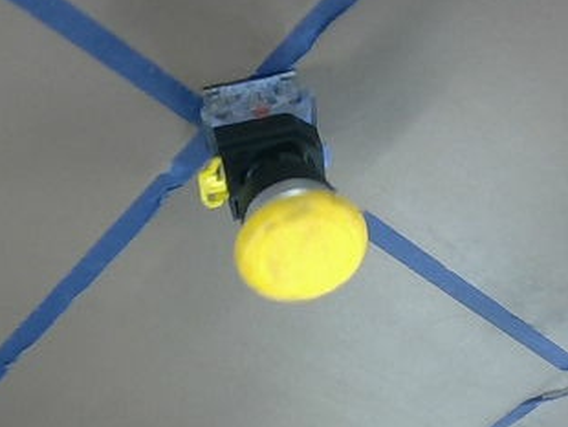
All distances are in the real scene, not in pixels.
Q1. How far from point (319, 369) is point (17, 173)? No need to be exact.
A1. Roughly 163 millimetres.

Q2. What's the camera depth reading for point (393, 52)? No need to be exact.
A2. Roughly 297 millimetres.

Q3. depth of point (17, 173)
No need to be exact.
A3. Roughly 295 millimetres.

Q4. Can you see whether point (565, 426) or point (319, 369) is farther from the camera?
A4. Point (565, 426).

